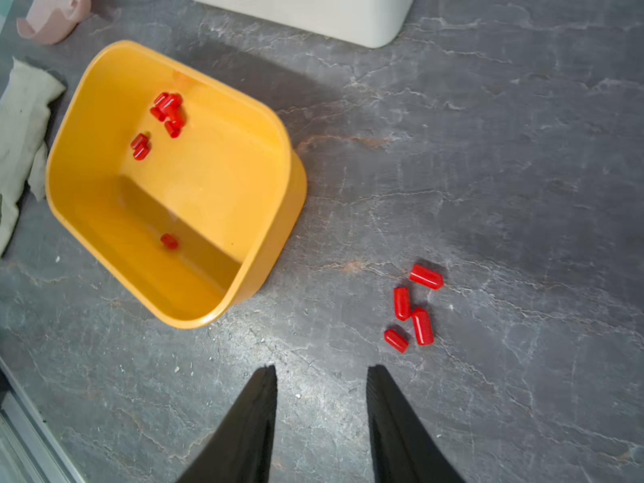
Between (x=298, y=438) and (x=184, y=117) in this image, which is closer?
(x=298, y=438)

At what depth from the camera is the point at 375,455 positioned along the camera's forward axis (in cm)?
8.9

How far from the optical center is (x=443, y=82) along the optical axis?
8.43 inches

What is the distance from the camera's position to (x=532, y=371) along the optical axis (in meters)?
0.185

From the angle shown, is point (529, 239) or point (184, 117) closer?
point (529, 239)

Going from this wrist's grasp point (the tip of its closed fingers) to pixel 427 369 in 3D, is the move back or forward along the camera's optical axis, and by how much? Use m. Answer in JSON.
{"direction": "forward", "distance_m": 0.107}

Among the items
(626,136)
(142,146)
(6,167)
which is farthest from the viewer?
(6,167)

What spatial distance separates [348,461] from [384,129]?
0.825 ft

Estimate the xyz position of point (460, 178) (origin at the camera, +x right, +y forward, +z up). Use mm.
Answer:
(106, 206, 46)

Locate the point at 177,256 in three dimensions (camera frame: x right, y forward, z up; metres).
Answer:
(-0.146, 0.274, -0.013)

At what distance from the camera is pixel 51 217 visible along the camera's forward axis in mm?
351

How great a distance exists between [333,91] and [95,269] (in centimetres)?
32.7

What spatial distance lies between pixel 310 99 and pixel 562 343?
261 millimetres

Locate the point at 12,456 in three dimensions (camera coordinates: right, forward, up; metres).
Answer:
(-0.378, 0.336, -0.245)

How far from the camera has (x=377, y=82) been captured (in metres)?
0.230

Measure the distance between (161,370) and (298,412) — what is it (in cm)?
15.2

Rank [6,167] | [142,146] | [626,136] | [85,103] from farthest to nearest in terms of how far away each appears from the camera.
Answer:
[6,167] → [142,146] → [85,103] → [626,136]

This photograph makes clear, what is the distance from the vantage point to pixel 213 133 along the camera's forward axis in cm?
27.6

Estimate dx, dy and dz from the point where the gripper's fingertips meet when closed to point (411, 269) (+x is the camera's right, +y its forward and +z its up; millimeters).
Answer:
(70, 115, 28)

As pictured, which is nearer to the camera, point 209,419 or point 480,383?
point 480,383

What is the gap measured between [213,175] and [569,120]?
296 millimetres

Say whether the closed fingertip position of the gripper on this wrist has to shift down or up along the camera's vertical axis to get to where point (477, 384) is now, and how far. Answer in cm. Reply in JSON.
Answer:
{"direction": "down", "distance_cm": 4.6}

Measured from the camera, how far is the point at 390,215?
0.719 feet

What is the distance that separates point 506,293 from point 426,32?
0.203m

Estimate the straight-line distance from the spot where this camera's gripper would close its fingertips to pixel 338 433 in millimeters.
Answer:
156

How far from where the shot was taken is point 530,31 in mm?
198

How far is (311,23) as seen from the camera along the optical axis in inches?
9.38
